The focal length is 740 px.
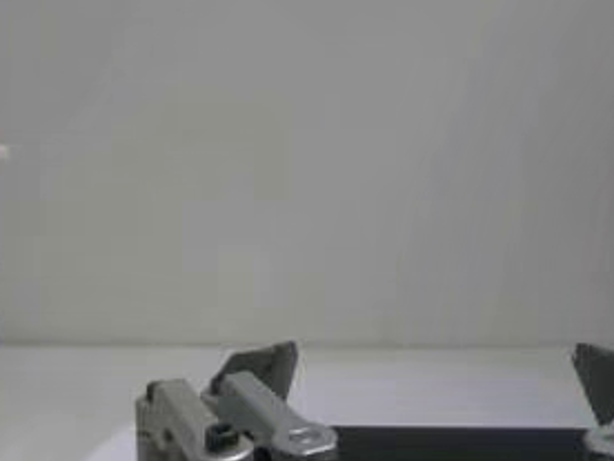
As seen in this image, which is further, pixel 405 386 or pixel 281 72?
pixel 281 72

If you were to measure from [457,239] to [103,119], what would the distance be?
0.346 m

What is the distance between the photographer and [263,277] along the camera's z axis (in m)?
0.709

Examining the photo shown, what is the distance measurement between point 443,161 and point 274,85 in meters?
0.171

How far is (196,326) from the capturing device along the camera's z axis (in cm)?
72.0

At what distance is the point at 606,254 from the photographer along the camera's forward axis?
2.226 feet

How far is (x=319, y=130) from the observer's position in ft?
2.240

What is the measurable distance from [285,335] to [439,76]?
11.11 inches

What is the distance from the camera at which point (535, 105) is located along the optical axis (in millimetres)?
661

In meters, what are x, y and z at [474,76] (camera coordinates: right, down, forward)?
(0.155, -0.142, 0.661)

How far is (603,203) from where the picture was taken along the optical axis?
67.1 cm

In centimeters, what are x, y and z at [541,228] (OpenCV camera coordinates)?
(22.3, -0.2, 67.9)

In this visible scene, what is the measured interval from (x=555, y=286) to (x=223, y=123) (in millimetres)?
348

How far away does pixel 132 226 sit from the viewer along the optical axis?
2.341 ft

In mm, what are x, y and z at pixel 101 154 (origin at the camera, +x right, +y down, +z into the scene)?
(-187, -71, 707)

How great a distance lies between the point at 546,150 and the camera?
2.188 feet

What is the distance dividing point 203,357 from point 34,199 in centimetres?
21.7

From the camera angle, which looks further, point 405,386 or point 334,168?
point 334,168

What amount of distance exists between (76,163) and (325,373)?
0.302 m

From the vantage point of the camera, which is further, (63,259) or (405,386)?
(63,259)

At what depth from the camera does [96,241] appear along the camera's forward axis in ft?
2.359
